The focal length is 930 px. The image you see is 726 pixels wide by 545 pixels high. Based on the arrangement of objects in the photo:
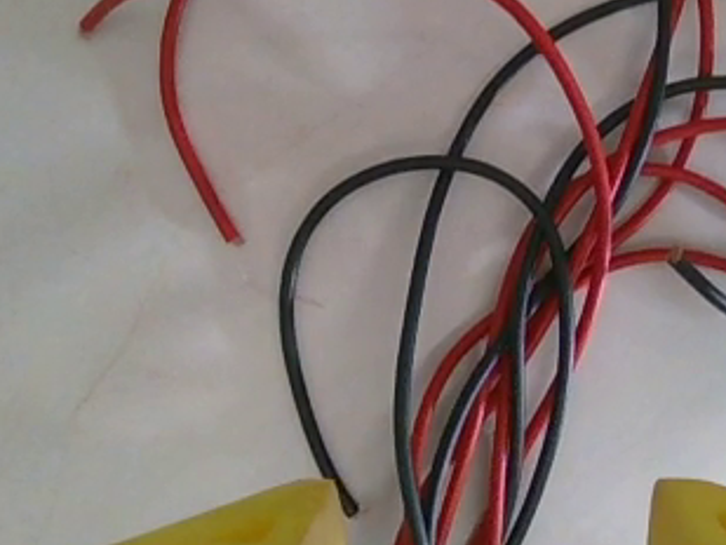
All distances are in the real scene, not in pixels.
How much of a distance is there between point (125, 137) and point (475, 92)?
78 mm

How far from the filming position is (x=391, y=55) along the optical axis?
0.20 metres

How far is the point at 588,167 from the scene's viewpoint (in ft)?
0.67

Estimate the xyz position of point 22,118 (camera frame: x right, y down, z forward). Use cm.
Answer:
(-7.3, -3.4, 20.9)

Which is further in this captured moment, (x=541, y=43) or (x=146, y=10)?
(x=146, y=10)

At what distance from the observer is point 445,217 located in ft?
0.68

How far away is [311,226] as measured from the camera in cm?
20.5

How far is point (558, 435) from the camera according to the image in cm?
20.1

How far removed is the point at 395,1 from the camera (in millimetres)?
205

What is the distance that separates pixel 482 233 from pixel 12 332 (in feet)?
0.34

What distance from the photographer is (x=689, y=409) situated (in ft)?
0.68

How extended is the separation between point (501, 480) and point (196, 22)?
120mm

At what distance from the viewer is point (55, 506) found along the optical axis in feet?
0.70

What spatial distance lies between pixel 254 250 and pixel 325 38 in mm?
49

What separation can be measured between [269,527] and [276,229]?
0.421 feet

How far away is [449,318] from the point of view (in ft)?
0.68

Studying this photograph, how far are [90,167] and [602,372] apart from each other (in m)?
0.12

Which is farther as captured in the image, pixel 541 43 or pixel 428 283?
pixel 428 283

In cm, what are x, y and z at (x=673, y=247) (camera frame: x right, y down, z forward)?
(7.0, -0.5, 20.4)

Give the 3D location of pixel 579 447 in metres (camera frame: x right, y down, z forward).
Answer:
(0.049, 0.039, 0.209)

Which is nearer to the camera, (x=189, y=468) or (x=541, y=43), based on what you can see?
(x=541, y=43)
